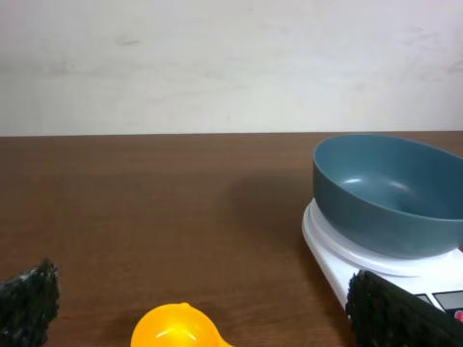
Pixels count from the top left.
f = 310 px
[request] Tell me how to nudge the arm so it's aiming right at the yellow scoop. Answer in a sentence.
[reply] 2.6 cm to the left and 14.1 cm down should do it.
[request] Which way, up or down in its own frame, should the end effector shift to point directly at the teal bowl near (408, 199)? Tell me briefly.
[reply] Go down.
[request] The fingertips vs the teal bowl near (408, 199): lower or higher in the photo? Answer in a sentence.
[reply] The fingertips are lower in the photo.
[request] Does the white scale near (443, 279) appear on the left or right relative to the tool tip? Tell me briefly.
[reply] Easy: right.
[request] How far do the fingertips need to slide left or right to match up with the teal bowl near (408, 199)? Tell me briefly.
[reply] 23.5 cm to the right or so.
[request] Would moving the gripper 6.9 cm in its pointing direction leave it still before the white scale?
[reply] yep
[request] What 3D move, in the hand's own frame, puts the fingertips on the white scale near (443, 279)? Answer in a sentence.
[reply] It's 22.2 cm to the right, 14.6 cm down and 14.9 cm forward in the gripper's frame.
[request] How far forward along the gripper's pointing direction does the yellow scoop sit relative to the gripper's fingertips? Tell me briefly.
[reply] The yellow scoop: 9.5 cm.
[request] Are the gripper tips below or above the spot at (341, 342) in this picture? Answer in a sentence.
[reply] The gripper tips appear above the spot at (341, 342) in the picture.
